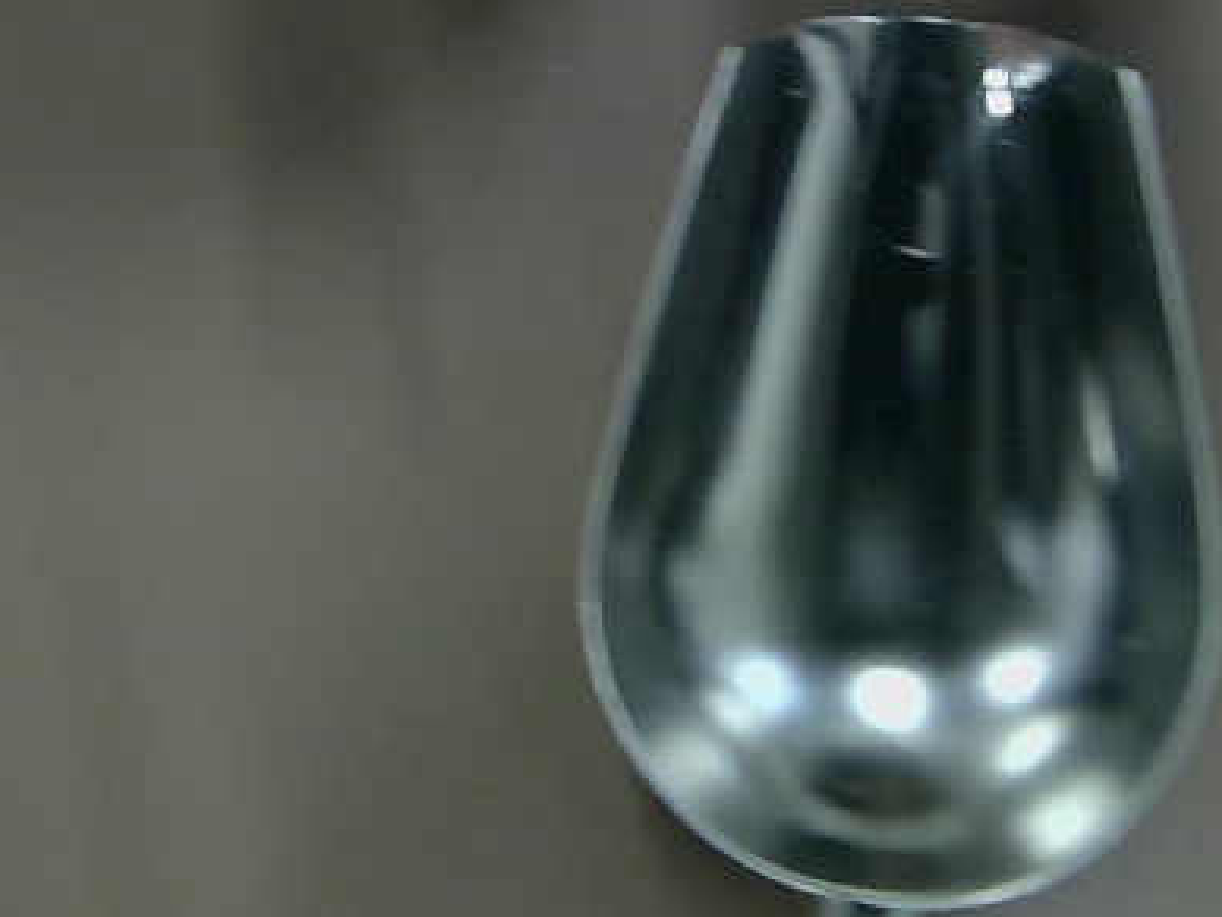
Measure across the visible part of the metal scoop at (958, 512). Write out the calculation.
Actual span ≈ 10.6 cm
Opposite edges: (593, 512), (1214, 512)
Apparent span = 1214 - 593 = 621 px
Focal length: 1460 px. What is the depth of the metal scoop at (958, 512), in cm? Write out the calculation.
Depth = focal length × actual span / apparent span = 1460 × 10.6 / 621 = 24.9 cm
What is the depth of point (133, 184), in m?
0.288
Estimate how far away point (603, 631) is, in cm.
24.6
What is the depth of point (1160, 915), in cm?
26.1
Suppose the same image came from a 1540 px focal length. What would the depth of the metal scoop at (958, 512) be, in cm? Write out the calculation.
Depth = focal length × actual span / apparent span = 1540 × 10.6 / 621 = 26.3 cm
